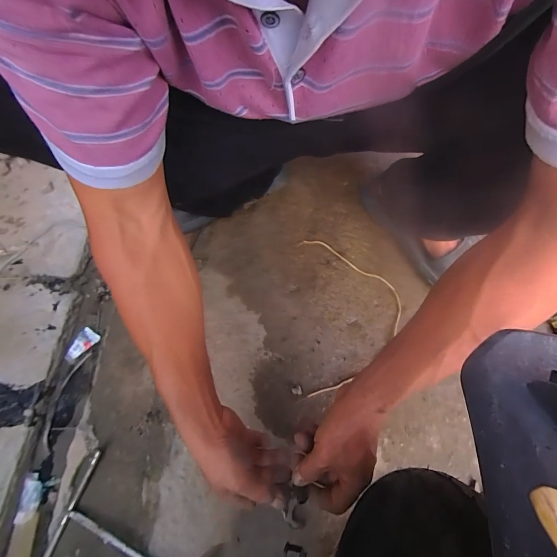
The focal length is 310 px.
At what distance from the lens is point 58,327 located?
549 mm

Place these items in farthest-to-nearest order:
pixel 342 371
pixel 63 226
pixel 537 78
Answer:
1. pixel 63 226
2. pixel 342 371
3. pixel 537 78

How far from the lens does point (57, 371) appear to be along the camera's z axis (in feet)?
1.77

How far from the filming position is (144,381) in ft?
1.68

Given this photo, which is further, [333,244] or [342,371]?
[333,244]

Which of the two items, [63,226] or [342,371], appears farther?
[63,226]

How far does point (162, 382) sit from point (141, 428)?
9.27 inches

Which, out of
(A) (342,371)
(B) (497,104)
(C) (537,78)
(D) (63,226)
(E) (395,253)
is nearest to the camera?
(C) (537,78)

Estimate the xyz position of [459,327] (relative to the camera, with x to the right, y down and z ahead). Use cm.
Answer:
(16.6, 4.5, 28.1)

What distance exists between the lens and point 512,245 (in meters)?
0.26

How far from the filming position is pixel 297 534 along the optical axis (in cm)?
43.7

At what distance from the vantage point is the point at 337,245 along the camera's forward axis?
584mm

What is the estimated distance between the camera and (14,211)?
0.63 m

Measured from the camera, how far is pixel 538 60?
194 mm

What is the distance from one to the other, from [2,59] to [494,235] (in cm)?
39.2

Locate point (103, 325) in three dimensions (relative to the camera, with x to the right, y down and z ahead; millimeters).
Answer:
(-328, 88, 574)

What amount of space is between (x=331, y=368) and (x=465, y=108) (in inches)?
16.59

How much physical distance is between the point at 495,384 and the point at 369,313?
0.38 metres

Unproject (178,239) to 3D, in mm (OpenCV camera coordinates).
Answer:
(-106, -42, 325)

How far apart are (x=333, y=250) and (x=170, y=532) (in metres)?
0.51

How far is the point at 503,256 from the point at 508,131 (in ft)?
0.74

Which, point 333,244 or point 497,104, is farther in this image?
point 333,244

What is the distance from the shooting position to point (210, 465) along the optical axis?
0.33 meters
